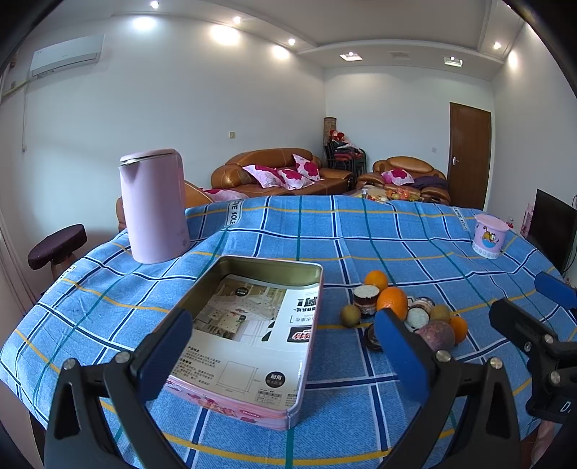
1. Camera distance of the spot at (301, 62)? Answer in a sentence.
The depth is 307 cm.
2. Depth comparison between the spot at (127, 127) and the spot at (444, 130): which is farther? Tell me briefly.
Looks like the spot at (444, 130).
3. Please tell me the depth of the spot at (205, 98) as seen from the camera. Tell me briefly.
Depth: 208 cm.
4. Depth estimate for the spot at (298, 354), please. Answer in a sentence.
It's roughly 21 cm from the lens.
